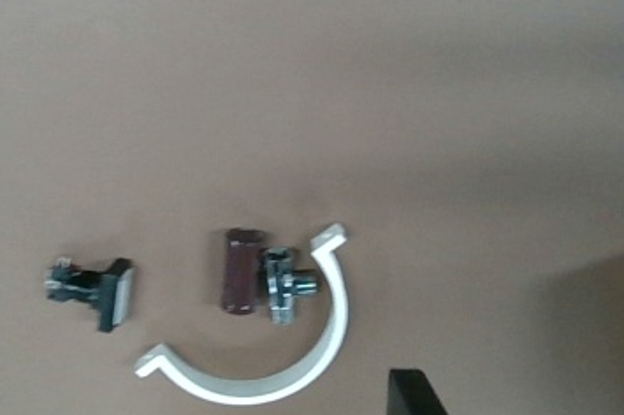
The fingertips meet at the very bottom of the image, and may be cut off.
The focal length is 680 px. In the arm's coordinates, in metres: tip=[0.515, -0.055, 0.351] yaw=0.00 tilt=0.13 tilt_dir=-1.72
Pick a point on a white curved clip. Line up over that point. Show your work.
White curved clip: at (271, 389)
Going straight down, the gripper lands at: (224, 130)
Error right in the picture ≈ 0.034 m
Error up in the picture ≈ -0.211 m
Picture right, in the arm's axes = (cos(yaw), sin(yaw)) = (cos(0.00), sin(0.00)) = (1.000, 0.000)
Picture up, in the arm's axes = (-sin(yaw), cos(yaw)) = (0.000, 1.000)
Move = error right * picture right + error up * picture up = 0.034 * (1.000, 0.000) + (-0.211) * (0.000, 1.000) = (0.034, -0.211) m
New position = tip + move = (0.515, -0.055) + (0.034, -0.211) = (0.549, -0.266) m
Length of the move = sqrt(0.034^2 + (-0.211)^2) = 0.214 m
Lined up already (within 0.02 m)? 0.214 >= 0.02, so no
